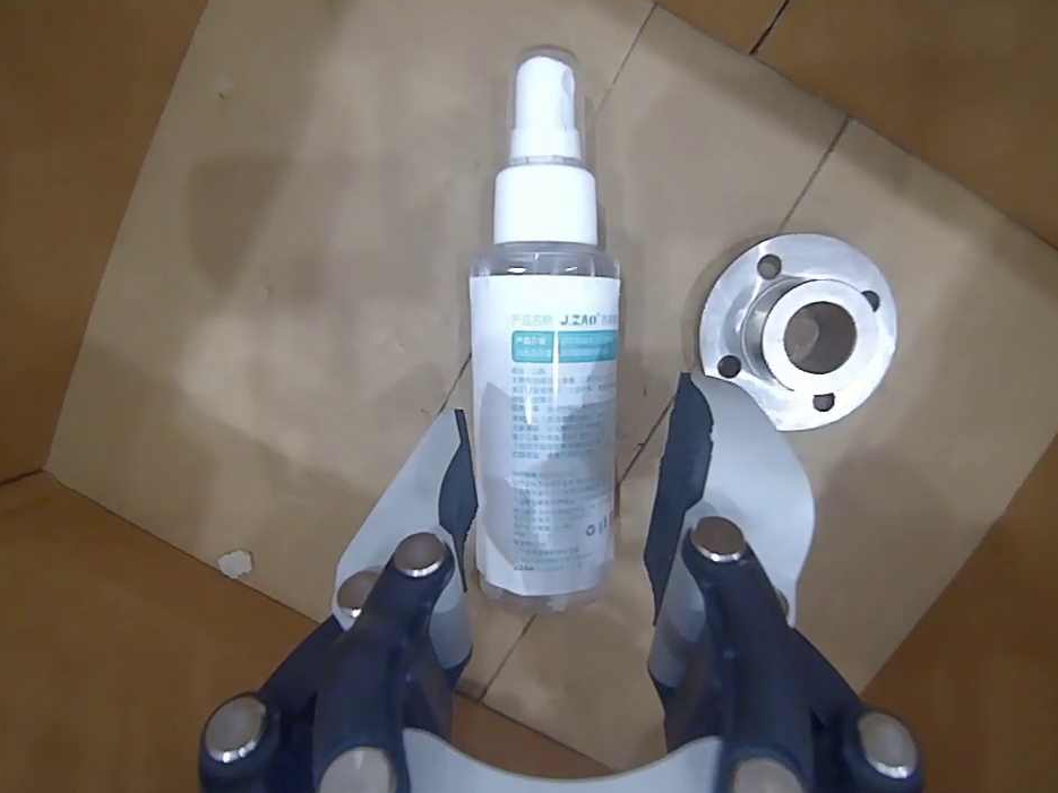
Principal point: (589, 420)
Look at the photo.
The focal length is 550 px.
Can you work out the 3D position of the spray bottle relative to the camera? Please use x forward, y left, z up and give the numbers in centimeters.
(12.7, 0.7, 3.1)
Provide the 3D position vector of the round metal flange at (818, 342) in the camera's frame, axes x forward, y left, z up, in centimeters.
(15.7, -7.2, 2.4)
